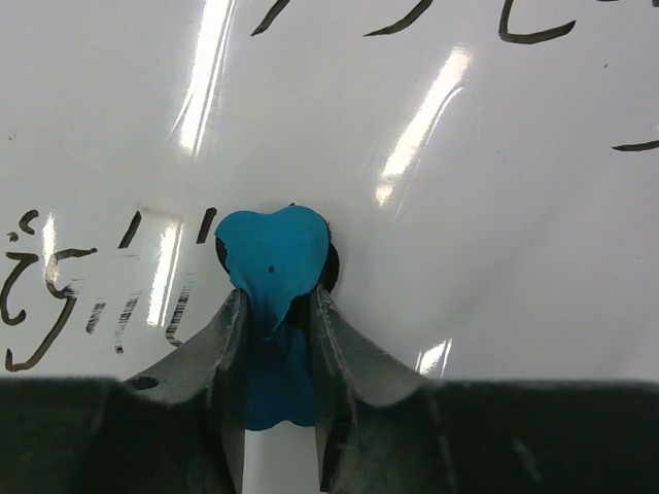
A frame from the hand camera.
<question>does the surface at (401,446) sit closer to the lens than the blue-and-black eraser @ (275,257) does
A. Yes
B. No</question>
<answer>A</answer>
